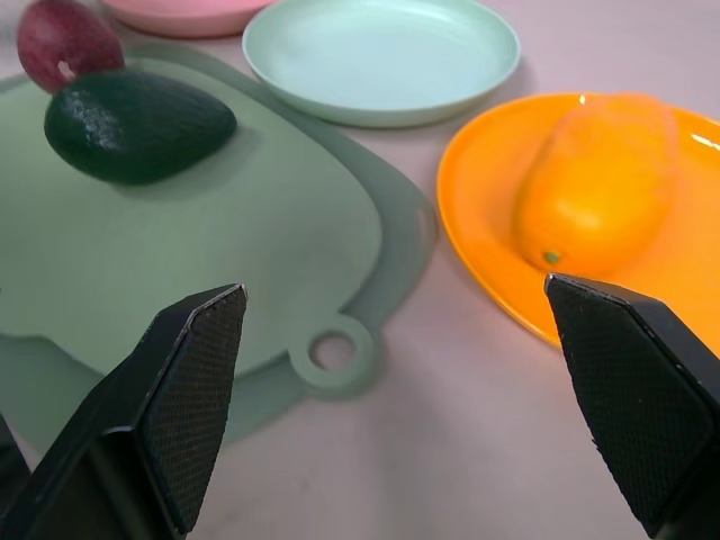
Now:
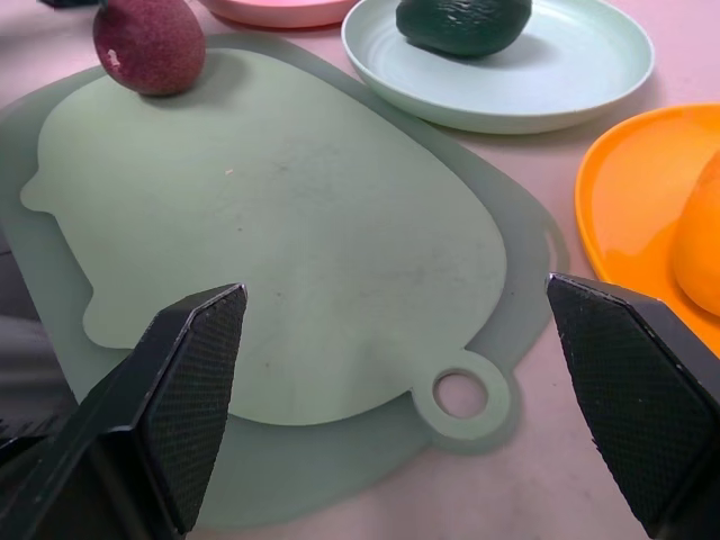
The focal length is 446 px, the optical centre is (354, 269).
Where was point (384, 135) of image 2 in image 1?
[279, 133]
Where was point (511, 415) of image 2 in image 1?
[375, 364]
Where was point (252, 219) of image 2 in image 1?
[155, 217]
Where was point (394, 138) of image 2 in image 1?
[288, 136]
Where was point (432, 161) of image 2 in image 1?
[321, 154]
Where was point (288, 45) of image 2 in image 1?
[193, 54]
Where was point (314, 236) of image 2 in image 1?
[211, 228]
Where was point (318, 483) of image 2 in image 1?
hidden
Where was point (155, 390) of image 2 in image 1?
on the gripper
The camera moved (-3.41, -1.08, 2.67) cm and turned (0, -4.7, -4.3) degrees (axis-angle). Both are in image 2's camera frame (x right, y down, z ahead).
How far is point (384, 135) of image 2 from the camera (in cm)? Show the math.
Match in image 1: (279, 133)
Lens distortion: small
With the camera's turn undone = (279, 133) rotated by (0, 4.7, 4.3) degrees = (326, 130)
Shift in x = 326 - 384 = -58 px
Pixels from centre = 326 - 354 = -28 px
Depth = (focal length * move right - pixels from centre * move ahead) / shift = (446 * (-3.41) - (-28) * 2.67) / (-58) = (-1520.86 - (-74.76)) / (-58) = -1446.1 / (-58) = 24.9 cm
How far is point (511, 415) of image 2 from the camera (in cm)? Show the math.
Match in image 1: (375, 364)
Lens distortion: small
With the camera's turn undone = (375, 364) rotated by (0, 4.7, 4.3) degrees = (405, 367)
Shift in x = 405 - 511 = -106 px
Pixels from centre = 405 - 354 = 51 px
Depth = (focal length * move right - pixels from centre * move ahead) / shift = (446 * (-3.41) - 51 * 2.67) / (-106) = (-1520.86 - 136.17) / (-106) = -1657.03 / (-106) = 15.6 cm
